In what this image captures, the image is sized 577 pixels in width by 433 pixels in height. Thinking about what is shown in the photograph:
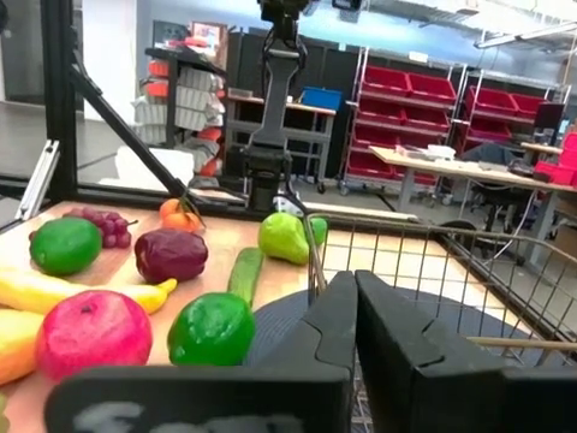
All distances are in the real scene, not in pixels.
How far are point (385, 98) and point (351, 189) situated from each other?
1.153 metres

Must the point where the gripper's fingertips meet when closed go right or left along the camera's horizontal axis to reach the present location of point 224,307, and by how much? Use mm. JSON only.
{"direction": "left", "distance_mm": 73}

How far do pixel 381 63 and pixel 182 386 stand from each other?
487.5cm

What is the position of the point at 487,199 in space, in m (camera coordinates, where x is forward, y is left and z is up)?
(3.006, -1.595, 0.140)

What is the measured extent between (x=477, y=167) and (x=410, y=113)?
185.4 centimetres

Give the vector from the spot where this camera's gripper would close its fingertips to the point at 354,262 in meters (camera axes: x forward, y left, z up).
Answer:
(0.522, -0.090, -0.056)

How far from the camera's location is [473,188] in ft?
10.210

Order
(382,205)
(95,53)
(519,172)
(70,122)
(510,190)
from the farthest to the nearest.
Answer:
(95,53), (382,205), (510,190), (519,172), (70,122)

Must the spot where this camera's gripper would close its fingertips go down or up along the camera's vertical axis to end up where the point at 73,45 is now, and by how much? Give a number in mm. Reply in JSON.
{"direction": "up", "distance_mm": 300}

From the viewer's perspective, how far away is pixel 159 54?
249.2 cm

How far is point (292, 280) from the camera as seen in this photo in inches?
21.32

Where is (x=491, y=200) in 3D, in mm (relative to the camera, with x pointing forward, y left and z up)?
(2992, -1618, 130)

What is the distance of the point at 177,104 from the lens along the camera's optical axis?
2.611 m

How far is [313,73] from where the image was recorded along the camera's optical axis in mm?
4461

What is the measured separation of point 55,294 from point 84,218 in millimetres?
194

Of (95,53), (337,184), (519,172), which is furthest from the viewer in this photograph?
(95,53)

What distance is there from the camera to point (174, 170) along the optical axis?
2.350m

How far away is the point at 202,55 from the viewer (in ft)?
8.765

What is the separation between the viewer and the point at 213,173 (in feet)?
11.978

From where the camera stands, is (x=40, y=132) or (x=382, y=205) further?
(x=40, y=132)

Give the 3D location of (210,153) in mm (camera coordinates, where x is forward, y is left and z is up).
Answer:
(2996, 581, 479)

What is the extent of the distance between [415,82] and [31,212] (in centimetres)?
435.2

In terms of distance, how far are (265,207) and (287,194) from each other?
0.072 meters

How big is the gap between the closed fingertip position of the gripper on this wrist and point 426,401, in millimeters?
55

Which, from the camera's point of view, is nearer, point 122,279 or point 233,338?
point 233,338

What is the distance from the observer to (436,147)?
2824mm

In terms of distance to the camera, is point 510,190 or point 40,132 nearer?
point 510,190
